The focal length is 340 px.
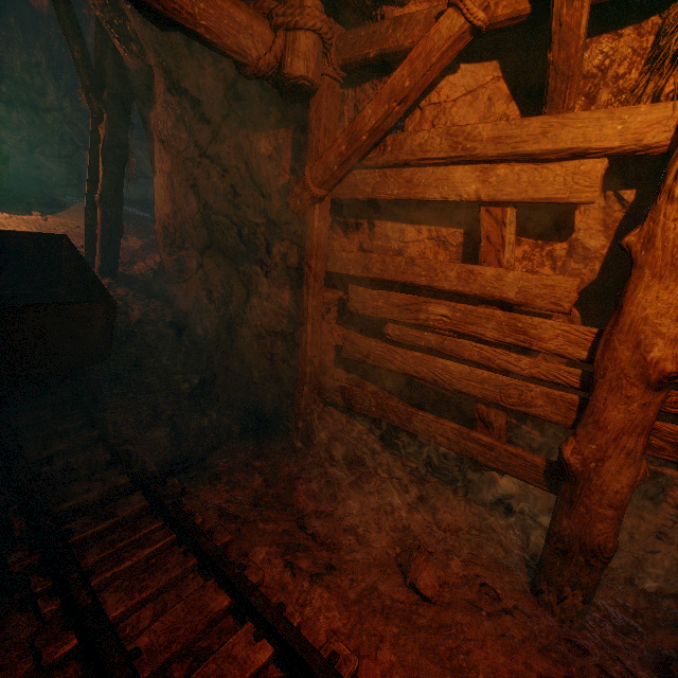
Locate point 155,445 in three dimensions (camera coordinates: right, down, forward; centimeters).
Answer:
(-207, 120, 382)

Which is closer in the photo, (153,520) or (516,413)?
(153,520)

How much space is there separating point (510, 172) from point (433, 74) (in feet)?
2.78

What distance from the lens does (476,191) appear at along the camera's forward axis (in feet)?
8.20

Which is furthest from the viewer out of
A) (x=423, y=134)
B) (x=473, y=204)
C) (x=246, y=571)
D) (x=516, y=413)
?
(x=516, y=413)

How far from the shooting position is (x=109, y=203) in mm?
5734

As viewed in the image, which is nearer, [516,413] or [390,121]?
[390,121]

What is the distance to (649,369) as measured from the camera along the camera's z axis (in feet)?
6.14

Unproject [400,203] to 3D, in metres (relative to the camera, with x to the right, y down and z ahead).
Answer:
(0.59, -1.28, 3.20)

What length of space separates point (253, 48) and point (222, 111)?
1997mm

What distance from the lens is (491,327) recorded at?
260 centimetres

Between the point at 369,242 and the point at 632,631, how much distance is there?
3777 mm

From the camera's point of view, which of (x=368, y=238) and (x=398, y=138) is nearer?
(x=398, y=138)

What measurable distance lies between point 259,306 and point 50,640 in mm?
3251

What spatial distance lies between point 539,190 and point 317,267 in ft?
6.21

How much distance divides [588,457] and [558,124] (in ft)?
6.93

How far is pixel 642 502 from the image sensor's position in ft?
9.12

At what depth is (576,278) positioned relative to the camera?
2.24m

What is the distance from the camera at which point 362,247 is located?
3.54 m

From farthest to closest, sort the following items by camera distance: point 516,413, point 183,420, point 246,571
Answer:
1. point 183,420
2. point 516,413
3. point 246,571

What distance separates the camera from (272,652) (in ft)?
6.56

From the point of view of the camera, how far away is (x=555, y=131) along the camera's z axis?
2.17m

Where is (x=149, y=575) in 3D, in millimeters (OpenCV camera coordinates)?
(-1301, 1629, 2332)
